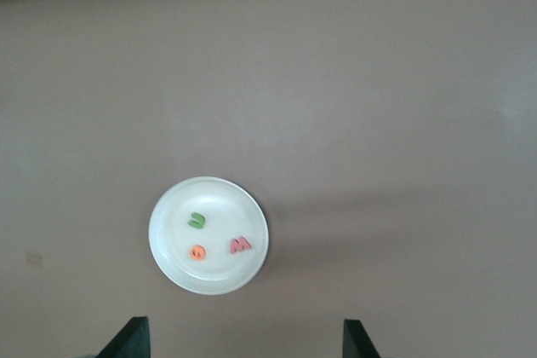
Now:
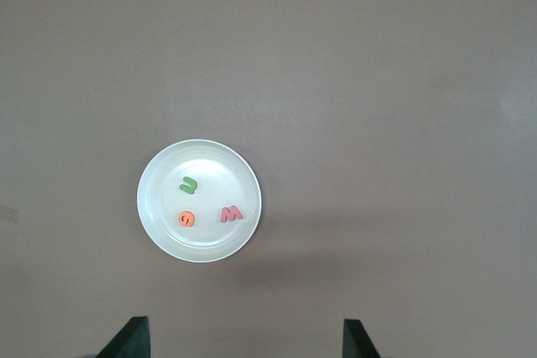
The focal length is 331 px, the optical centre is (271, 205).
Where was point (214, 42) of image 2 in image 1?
[210, 81]
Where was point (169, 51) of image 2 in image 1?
[168, 94]
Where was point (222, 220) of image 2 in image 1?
[232, 251]
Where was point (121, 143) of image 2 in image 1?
[130, 186]
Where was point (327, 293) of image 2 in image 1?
[340, 315]
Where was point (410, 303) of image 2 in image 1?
[425, 319]
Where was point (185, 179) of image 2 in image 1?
[193, 215]
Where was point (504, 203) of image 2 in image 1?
[514, 213]
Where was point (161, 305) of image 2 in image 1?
[180, 336]
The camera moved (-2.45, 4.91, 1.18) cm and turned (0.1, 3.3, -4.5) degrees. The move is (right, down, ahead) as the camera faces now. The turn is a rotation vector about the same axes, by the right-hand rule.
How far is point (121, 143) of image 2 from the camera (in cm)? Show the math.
In image 1: (130, 186)
Lens distortion: small
With the camera's turn undone = (130, 186) rotated by (-0.1, -3.3, 4.5) degrees = (109, 174)
Disparity in y = 174 − 143 = 31 px
Pixels from centre = 174 − 205 = -31 px
Depth = (focal length × move down − pixels from centre × move ahead) ÷ disparity = (331 × 4.91 − (-31) × 1.18) ÷ 31 = (1625.21 − (-36.58)) ÷ 31 = 1661.79 ÷ 31 = 53.6 cm
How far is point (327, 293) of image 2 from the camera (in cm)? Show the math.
In image 1: (340, 315)
Lens distortion: small
With the camera's turn undone = (340, 315) rotated by (-0.1, -3.3, 4.5) degrees = (312, 319)
Disparity in y = 319 − 293 = 26 px
Pixels from centre = 319 − 205 = 114 px
Depth = (focal length × move down − pixels from centre × move ahead) ÷ disparity = (331 × 4.91 − 114 × 1.18) ÷ 26 = (1625.21 − 134.52) ÷ 26 = 1490.69 ÷ 26 = 57.3 cm
